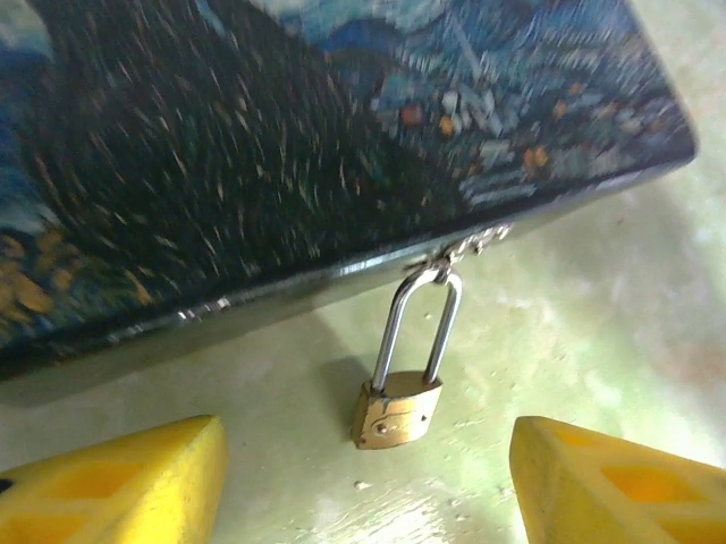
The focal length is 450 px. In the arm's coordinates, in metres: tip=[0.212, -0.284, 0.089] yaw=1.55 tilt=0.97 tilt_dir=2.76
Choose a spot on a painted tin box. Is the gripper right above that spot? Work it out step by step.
Painted tin box: pixel (284, 147)
Spot straight below the gripper: (273, 422)
Offset right in the image ~ -0.027 m (measured in the arm's xy plane; from this camera angle, the point appears right of the landing spot)
Offset up in the image ~ 0.049 m
Image right, in the arm's axes = (cos(yaw), sin(yaw)) = (cos(1.55), sin(1.55)) = (0.021, 1.000)
Image up, in the arm's axes = (-sin(yaw), cos(yaw)) = (-1.000, 0.021)
Move = offset right * image right + offset up * image up = -0.027 * (0.021, 1.000) + 0.049 * (-1.000, 0.021) = (-0.050, -0.026) m
Target = tip + move = (0.212, -0.284) + (-0.050, -0.026) = (0.162, -0.310) m
Distance to move = sqrt((-0.050)**2 + (-0.026)**2) = 0.056 m
Lined up (within 0.02 m)? 0.056 >= 0.02, so no
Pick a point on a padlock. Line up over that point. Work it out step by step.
Padlock: pixel (396, 410)
Spot straight below the gripper: (273, 422)
Offset right in the image ~ 0.036 m
Offset up in the image ~ 0.005 m
Image right, in the arm's axes = (cos(yaw), sin(yaw)) = (cos(1.55), sin(1.55)) = (0.021, 1.000)
Image up, in the arm's axes = (-sin(yaw), cos(yaw)) = (-1.000, 0.021)
Move = offset right * image right + offset up * image up = 0.036 * (0.021, 1.000) + 0.005 * (-1.000, 0.021) = (-0.004, 0.036) m
Target = tip + move = (0.212, -0.284) + (-0.004, 0.036) = (0.208, -0.248) m
Distance to move = sqrt((-0.004)**2 + 0.036**2) = 0.036 m
Already lined up (within 0.02 m)? 0.036 >= 0.02, so no
